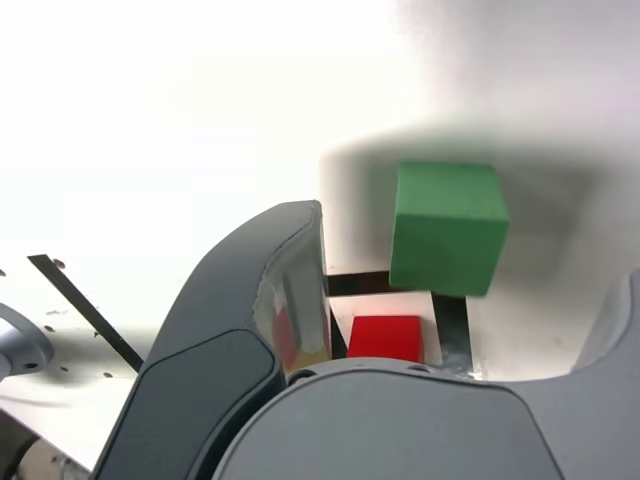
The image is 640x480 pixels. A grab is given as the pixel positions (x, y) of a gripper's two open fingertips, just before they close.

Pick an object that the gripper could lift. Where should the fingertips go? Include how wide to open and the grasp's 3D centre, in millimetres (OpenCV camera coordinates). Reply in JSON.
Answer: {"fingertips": [[368, 206], [513, 219]], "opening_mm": 61, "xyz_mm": [53, -12, 170]}

